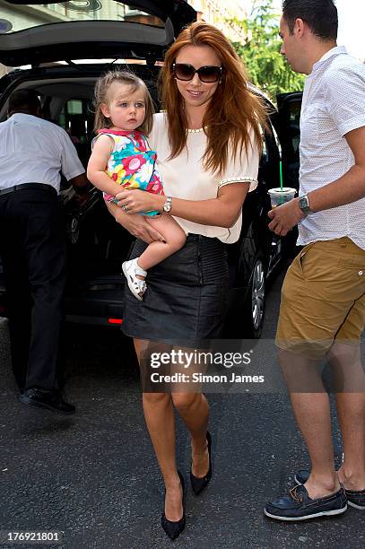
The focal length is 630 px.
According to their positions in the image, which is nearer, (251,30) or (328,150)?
(328,150)

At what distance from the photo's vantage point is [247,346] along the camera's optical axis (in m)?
4.40

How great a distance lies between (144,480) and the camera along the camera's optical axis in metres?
2.86

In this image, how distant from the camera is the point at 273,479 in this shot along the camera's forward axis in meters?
2.86

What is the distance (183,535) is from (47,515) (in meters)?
0.58

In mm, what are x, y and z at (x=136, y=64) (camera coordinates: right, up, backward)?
(-299, 1374, -4133)

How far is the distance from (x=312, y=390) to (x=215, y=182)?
2.99 ft

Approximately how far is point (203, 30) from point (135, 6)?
69.9 inches

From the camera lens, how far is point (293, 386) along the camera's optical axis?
8.29 feet

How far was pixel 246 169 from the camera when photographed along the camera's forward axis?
2273mm

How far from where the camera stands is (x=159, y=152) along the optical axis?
2.39 m

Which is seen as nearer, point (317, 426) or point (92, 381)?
point (317, 426)

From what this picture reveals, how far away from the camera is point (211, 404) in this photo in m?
3.63

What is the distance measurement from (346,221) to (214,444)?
4.66 ft

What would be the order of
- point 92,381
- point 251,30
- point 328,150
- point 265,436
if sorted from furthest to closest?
point 251,30 → point 92,381 → point 265,436 → point 328,150

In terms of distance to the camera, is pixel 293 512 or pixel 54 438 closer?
pixel 293 512

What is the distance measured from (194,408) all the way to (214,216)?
30.3 inches

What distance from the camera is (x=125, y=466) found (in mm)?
2986

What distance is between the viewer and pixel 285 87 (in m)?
27.5

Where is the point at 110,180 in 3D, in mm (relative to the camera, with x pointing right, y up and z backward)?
(-263, 343, -2314)

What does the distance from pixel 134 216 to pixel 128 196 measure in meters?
0.13

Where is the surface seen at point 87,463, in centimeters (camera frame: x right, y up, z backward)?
(-45, -90, -303)

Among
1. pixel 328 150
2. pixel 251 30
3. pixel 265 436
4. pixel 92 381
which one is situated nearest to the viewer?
pixel 328 150
